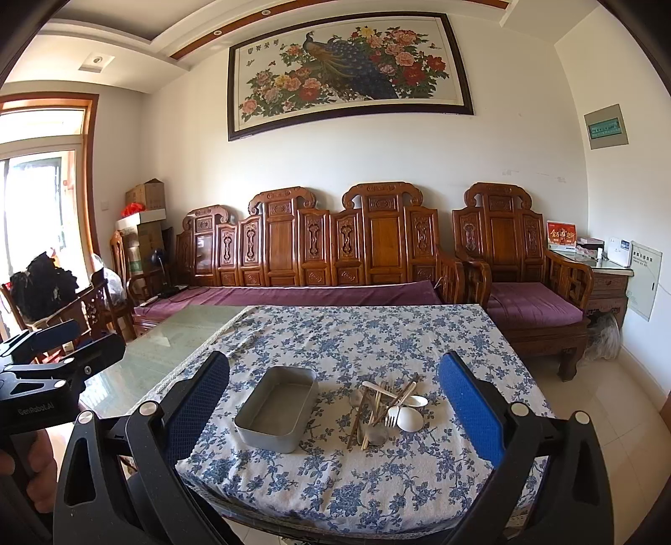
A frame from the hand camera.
Seen from the camera, the point at x=188, y=363 lies at a depth of 0.684 meters.
Along the camera's viewing axis, the blue floral tablecloth at pixel x=378, y=336 is 0.789 meters out.
Of the point at x=353, y=185 and the point at x=372, y=406, the one in front from the camera's view is the point at x=372, y=406.
